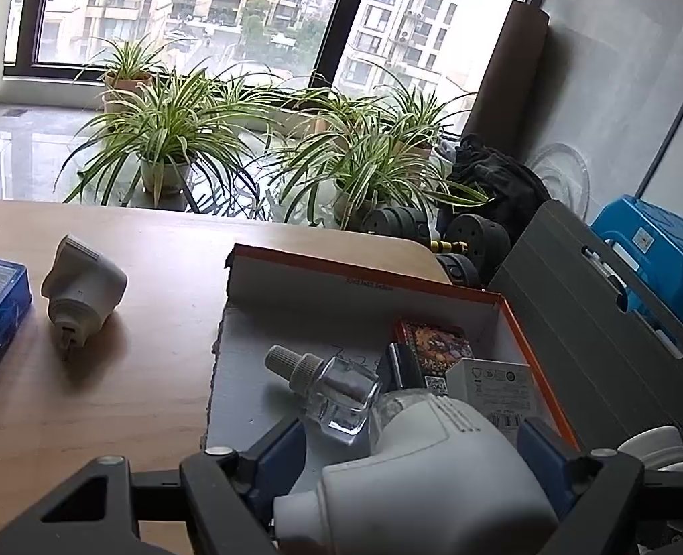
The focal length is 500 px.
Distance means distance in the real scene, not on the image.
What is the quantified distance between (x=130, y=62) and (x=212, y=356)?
1438 mm

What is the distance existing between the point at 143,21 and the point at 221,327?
1.715 metres

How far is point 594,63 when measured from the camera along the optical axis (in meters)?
1.412

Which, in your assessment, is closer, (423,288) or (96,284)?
(96,284)

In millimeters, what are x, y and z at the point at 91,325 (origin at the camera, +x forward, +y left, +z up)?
(305, 169, -29)

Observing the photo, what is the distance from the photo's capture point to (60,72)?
5.240ft

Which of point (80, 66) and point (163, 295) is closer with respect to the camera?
point (163, 295)

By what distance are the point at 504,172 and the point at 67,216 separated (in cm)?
123.3

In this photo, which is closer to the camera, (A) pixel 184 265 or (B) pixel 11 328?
(B) pixel 11 328

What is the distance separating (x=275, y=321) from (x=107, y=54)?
1693mm

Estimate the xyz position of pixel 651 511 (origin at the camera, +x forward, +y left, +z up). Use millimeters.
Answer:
(78, -61, -47)

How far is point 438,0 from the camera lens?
1.722 metres

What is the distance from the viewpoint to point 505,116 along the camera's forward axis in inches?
66.52

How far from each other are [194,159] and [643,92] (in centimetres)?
126.8

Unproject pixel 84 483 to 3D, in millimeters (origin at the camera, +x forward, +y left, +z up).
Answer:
(84, 52, -39)

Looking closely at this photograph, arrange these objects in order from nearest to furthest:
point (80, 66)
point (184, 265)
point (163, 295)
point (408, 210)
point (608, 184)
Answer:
point (163, 295)
point (184, 265)
point (408, 210)
point (608, 184)
point (80, 66)

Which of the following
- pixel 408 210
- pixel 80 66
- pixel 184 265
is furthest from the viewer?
pixel 80 66

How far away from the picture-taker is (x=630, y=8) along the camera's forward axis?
124.9cm

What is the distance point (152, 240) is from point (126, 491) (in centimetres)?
38.3

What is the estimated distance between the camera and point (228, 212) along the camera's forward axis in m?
1.248

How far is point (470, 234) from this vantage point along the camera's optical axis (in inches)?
48.96

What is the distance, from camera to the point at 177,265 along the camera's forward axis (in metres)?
0.415

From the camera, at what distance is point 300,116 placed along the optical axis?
69.43 inches
